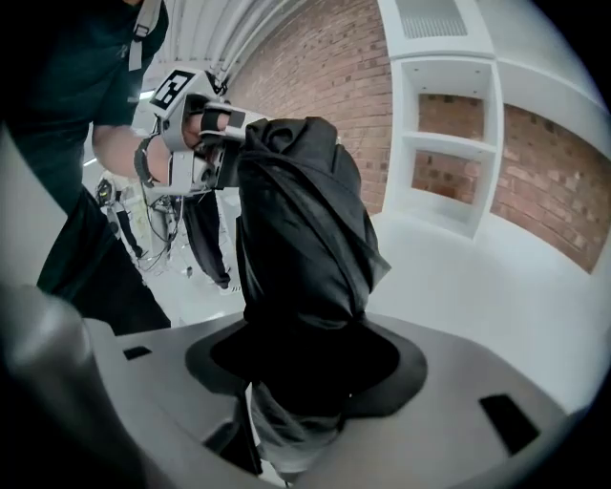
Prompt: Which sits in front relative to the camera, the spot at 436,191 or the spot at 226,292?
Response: Of the spot at 436,191 and the spot at 226,292, the shallower in depth is the spot at 436,191.

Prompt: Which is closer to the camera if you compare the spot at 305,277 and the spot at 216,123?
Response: Of the spot at 305,277 and the spot at 216,123, the one in front from the camera's view is the spot at 305,277.

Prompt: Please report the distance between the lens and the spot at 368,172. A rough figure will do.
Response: The spot at 368,172 lies at roughly 711 millimetres from the camera.

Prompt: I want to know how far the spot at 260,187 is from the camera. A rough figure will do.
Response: Seen from the camera, the spot at 260,187 lies at a depth of 78 millimetres.

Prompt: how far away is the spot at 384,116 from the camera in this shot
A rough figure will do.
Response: The spot at 384,116 lies at roughly 520 millimetres from the camera.

